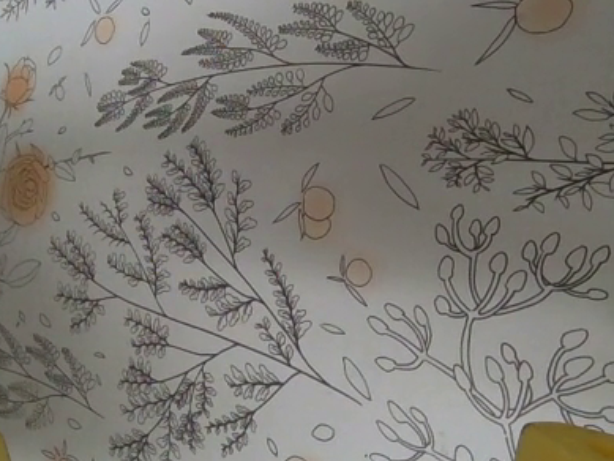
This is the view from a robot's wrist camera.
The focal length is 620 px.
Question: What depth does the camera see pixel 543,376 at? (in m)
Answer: 0.132 meters

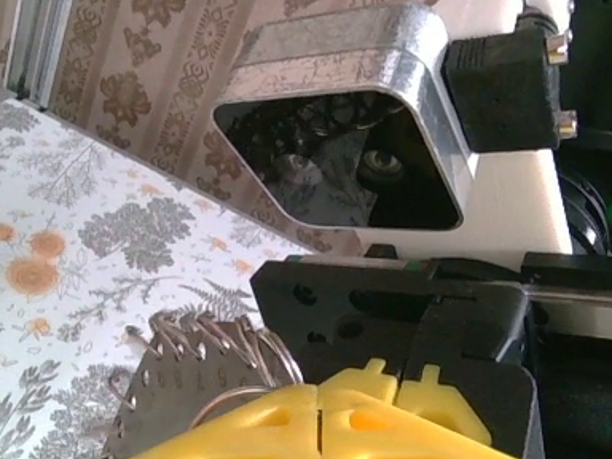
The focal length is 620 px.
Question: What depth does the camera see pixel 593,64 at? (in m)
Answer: 0.168 meters

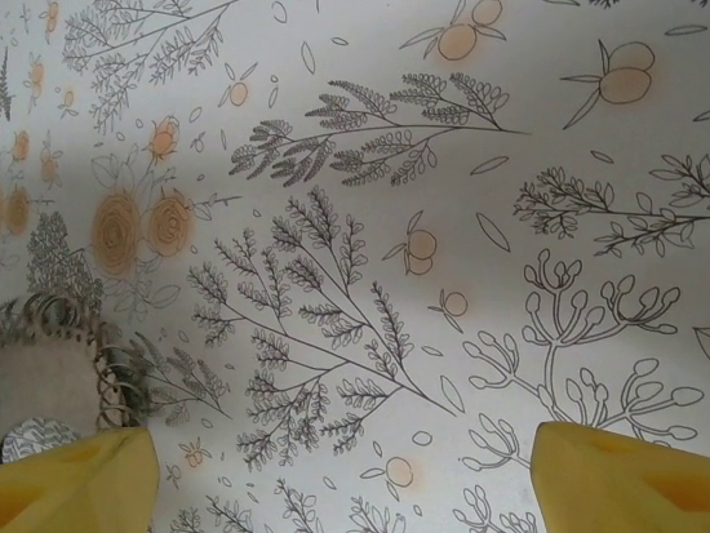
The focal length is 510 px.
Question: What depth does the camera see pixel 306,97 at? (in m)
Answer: 0.176 meters

